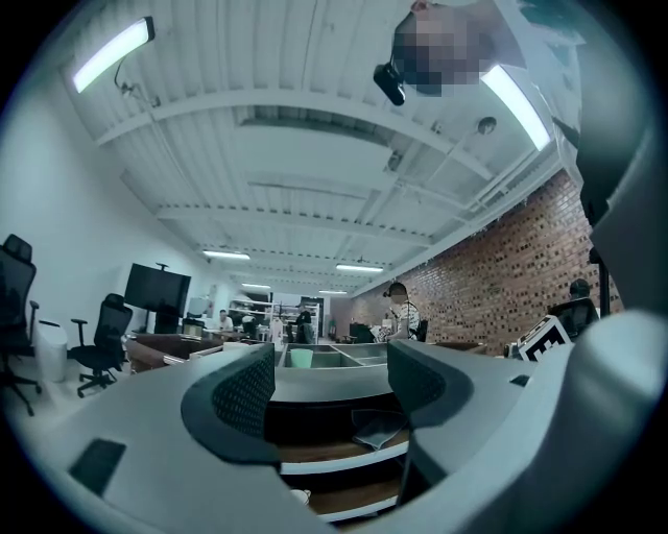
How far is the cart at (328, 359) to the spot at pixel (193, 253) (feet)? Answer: Roughly 16.1 ft in a straight line.
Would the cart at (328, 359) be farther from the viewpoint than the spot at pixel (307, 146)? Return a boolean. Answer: false
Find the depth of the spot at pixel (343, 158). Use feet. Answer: Approximately 4.4 ft.
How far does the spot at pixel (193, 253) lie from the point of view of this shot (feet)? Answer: Roughly 11.6 ft.
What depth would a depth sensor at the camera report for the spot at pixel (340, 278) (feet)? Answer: Roughly 16.9 ft.
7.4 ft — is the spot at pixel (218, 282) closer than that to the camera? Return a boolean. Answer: false
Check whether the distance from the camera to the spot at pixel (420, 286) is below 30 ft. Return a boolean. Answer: true
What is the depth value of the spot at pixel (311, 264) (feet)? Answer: Roughly 14.9 ft from the viewpoint.
